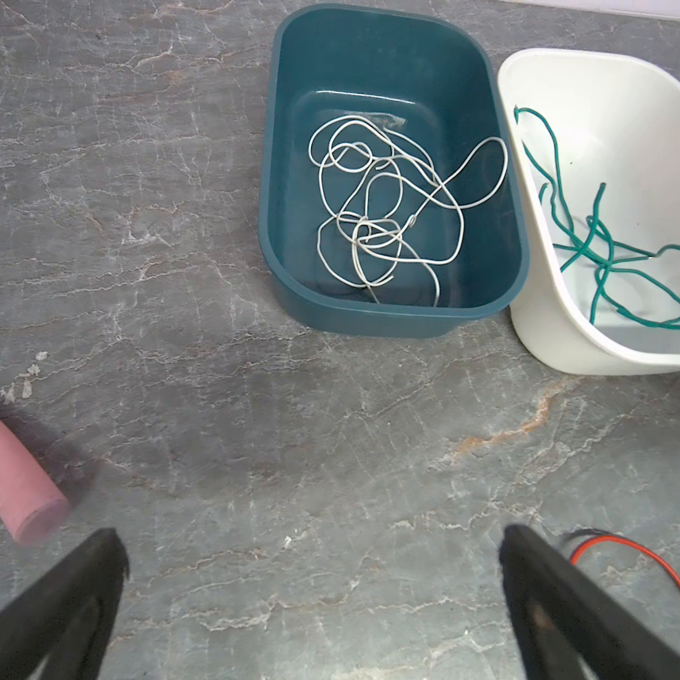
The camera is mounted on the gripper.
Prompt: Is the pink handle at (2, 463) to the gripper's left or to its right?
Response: Left.

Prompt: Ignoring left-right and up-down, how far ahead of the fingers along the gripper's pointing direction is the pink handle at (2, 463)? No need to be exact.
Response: 0.09 meters.

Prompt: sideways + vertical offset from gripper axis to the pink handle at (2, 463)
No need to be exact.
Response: 0.15 meters left, 0.06 meters down.

